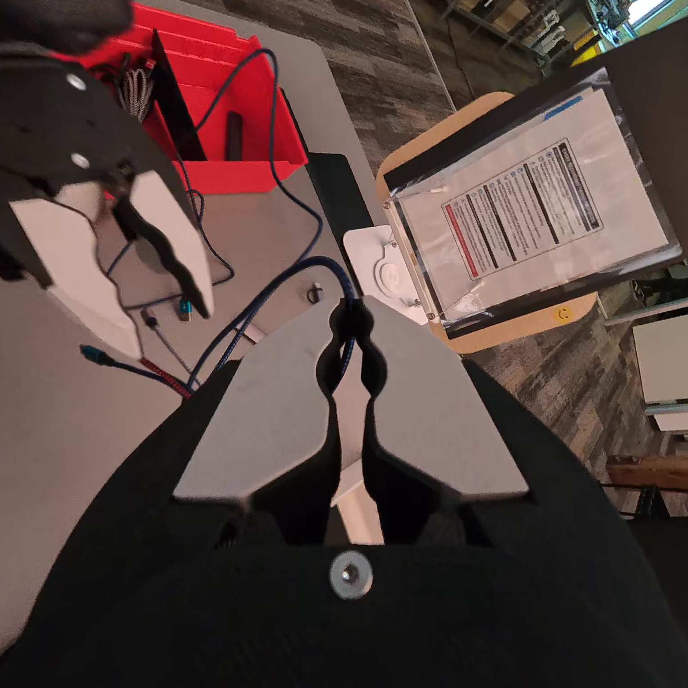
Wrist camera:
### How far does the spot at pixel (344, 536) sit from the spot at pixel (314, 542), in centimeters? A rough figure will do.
approx 8 cm

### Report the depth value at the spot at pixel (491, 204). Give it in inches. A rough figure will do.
20 in, roughly.

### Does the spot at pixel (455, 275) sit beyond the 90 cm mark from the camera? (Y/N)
N

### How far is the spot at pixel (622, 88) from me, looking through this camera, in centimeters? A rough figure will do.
Approximately 42 cm.

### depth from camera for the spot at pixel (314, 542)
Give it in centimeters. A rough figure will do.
About 47 cm from the camera.

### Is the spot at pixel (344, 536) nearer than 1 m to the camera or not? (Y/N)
Y

